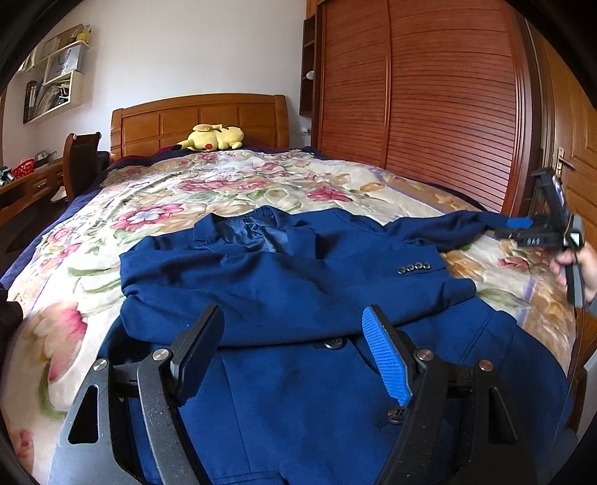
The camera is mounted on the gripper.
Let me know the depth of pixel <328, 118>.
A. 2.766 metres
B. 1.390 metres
B. 1.390 metres
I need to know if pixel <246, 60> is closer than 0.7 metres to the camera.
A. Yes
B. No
B. No
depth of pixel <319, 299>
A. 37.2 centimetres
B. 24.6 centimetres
B. 24.6 centimetres
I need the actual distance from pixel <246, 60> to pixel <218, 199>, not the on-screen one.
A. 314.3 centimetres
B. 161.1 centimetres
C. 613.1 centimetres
B. 161.1 centimetres
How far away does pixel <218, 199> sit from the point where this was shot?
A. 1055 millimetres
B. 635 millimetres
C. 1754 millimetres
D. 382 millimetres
B. 635 millimetres
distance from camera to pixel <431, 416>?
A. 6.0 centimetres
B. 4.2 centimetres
B. 4.2 centimetres
